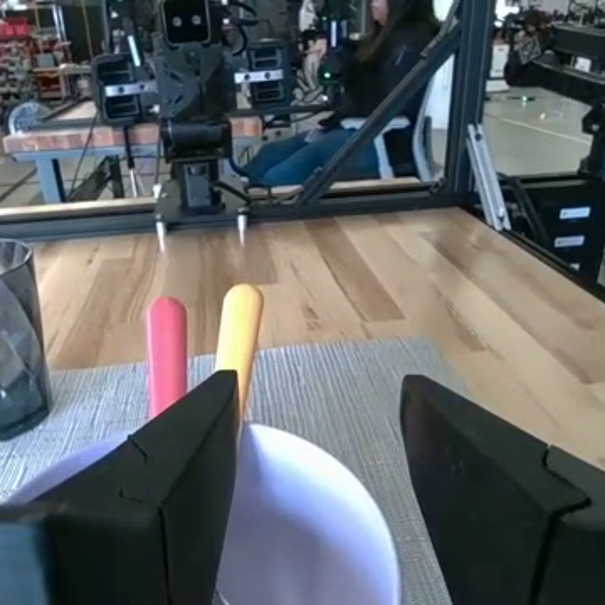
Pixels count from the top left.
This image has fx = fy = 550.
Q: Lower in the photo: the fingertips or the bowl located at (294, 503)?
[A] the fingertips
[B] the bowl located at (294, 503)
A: B
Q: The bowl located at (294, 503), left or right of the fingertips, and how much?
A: 0.4 centimetres left
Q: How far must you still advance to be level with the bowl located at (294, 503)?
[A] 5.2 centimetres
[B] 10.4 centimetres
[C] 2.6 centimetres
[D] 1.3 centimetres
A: B
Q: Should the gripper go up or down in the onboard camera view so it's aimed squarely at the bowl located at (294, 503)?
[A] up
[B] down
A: B
